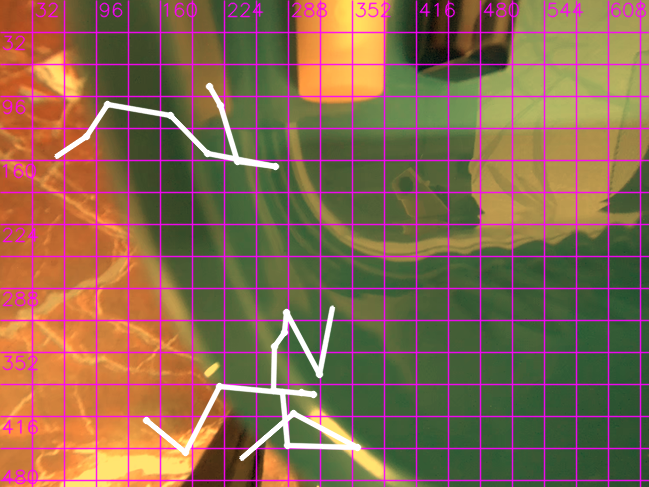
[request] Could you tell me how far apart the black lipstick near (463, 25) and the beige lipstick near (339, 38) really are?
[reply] Estimated: 0.028 m.
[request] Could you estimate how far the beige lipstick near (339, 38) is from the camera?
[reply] That's 0.060 m.
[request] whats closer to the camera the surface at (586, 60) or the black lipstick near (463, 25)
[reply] Closer: the black lipstick near (463, 25)
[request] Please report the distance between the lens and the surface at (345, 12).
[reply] Looks like 0.059 m.
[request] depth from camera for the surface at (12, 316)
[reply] It's 0.077 m away.
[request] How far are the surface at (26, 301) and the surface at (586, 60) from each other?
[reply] Straight line: 0.174 m.
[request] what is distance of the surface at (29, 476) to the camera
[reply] The camera is 0.089 m from the surface at (29, 476).
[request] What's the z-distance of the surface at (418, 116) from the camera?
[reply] Depth: 0.081 m.
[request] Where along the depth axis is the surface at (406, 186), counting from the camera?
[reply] Around 0.085 m.
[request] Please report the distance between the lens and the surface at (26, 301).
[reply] Maybe 0.077 m.
